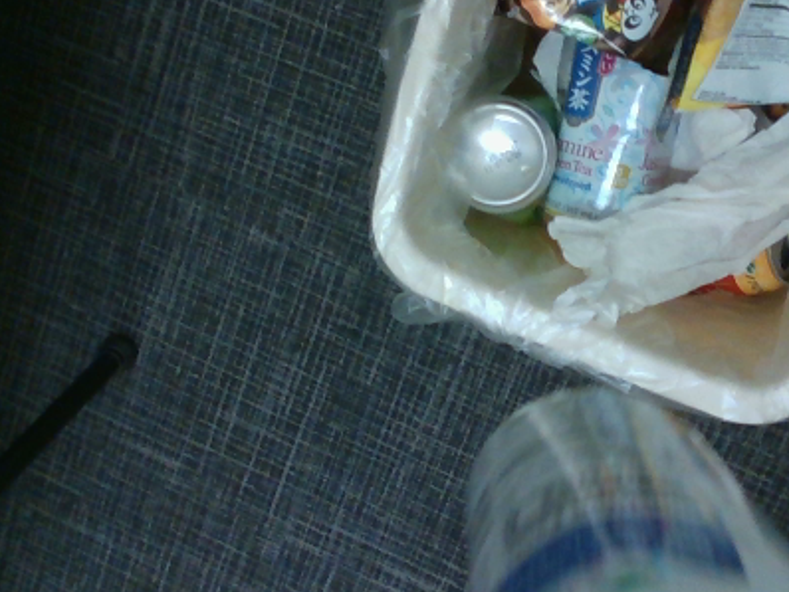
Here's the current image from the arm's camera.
Operator: how wide would u say the can at (500, 149) is
Robot: 5.4 cm
Operator: Where along the depth axis is the can at (500, 149), counting from the camera?
Robot: 56.0 cm
